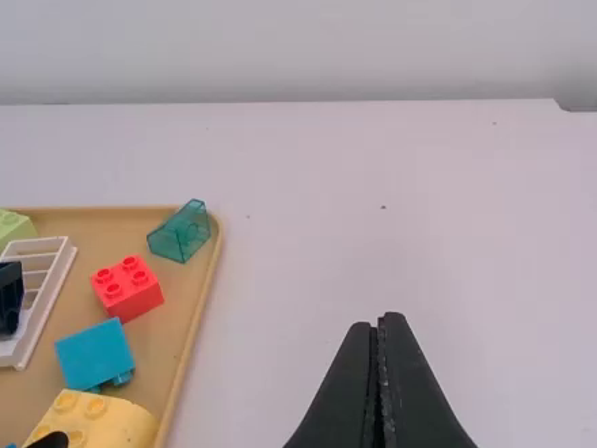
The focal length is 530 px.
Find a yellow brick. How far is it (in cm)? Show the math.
Position in the image: (111, 431)
Endpoints: (36, 427), (148, 447)
Span in the image = √((148 − 36)² + (447 − 427)²) = 114 px
Physical span ≈ 5.2 cm
Distance = focal length × physical span ÷ span in the image = 530 × 5.2 ÷ 114 = 24.2 cm
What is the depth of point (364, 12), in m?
0.543
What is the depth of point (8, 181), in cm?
44.3
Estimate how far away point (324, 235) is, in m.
0.390
